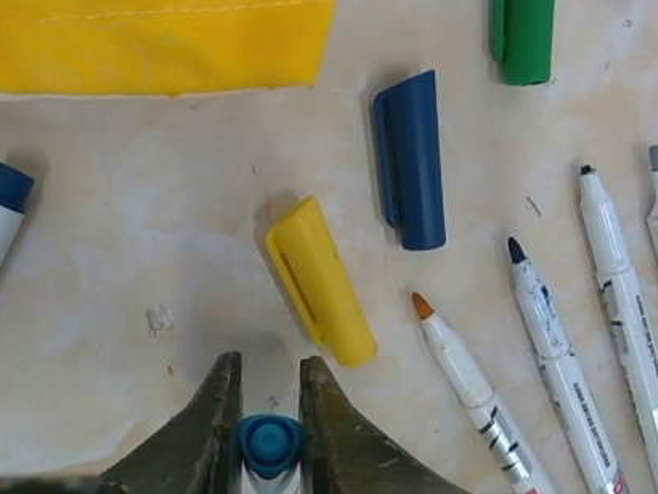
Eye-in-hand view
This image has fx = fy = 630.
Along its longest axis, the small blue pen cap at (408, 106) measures 0.04 m.
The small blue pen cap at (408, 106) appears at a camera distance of 0.14 m.
